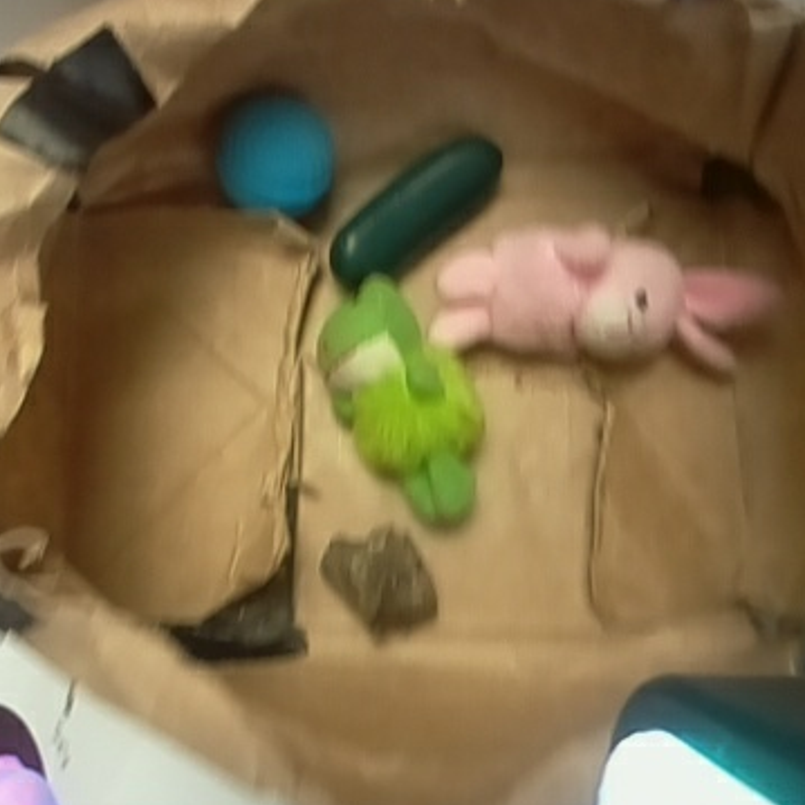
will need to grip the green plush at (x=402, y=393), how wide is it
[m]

approximately 0.042 m

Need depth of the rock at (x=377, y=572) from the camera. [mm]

approximately 237 mm

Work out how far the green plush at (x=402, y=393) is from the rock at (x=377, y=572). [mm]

approximately 57 mm

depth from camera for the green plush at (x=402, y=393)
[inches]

approximately 9.0 in

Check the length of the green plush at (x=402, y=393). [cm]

approximately 7.2 cm

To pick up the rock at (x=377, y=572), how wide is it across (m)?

approximately 0.030 m

